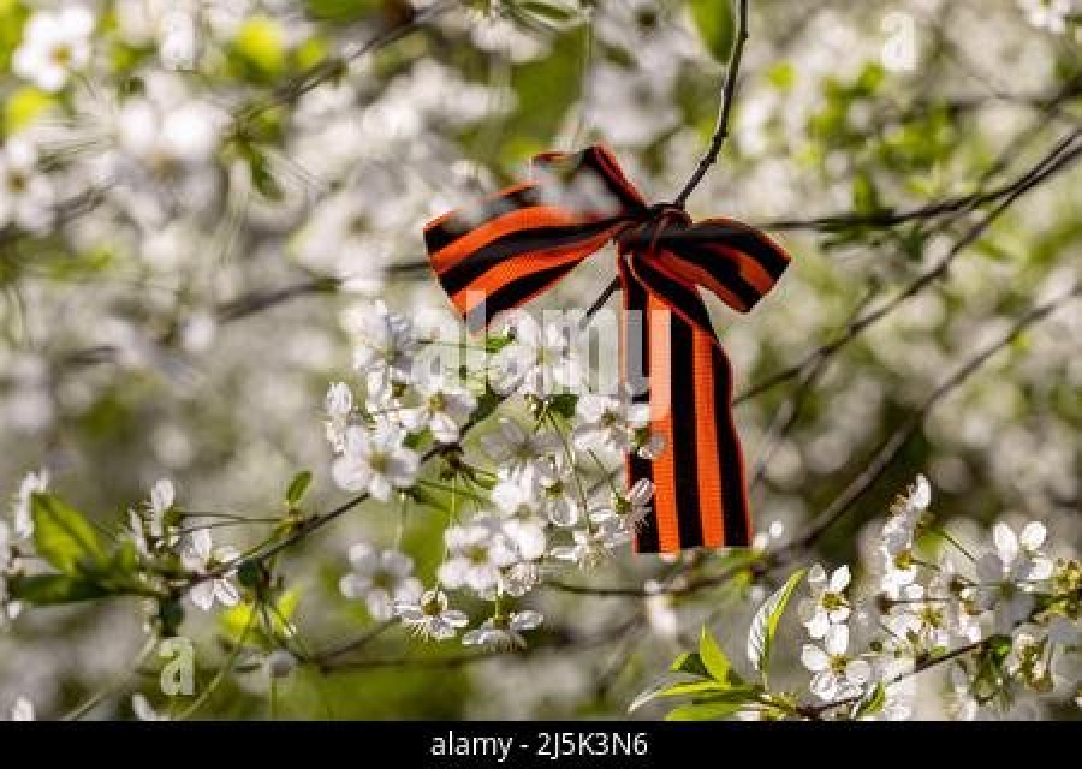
How long is it, the white blossom at <383, 347>, in inches? Reply in plain English.
About 1.0 in, I think.
how long the ribbon tail at <684, 426> in real life
I need it in inches. Reply in plain English.
My estimate is 3.6 in.
Looking at the ribbon tail at <684, 426>, how wide is it, in inches? Reply in plain English.
Probably around 1.3 in.
Okay, and how long is the ribbon bow at <662, 320>, in inches? Reply in plain English.
Estimated 5.2 in.
Q: distance between the green leaf at <768, 626> and the ribbon tail at <684, 426>, in inches? Reply in plain English.
Roughly 2.6 in in a straight line.
Looking at the cluster of white flowers at <491, 479>, how wide is it, in inches? Reply in plain English.
3.7 in
What gripper opening do I need for the ribbon bow at <662, 320>, in inches? Reply in plain English.
Close to 3.6 in.
How far would I have to move to get from the white blossom at <383, 347> to the ribbon bow at <662, 320> in a straight line, in inches? Reply in plain English.
Around 3.7 in.
